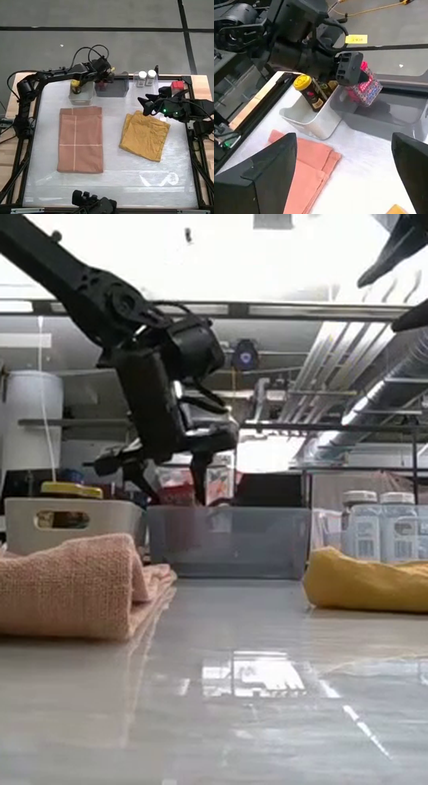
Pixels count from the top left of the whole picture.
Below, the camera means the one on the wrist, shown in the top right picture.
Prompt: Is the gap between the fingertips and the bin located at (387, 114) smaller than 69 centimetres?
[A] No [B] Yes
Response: [B]

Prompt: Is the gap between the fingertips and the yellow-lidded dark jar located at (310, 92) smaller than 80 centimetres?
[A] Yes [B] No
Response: [A]

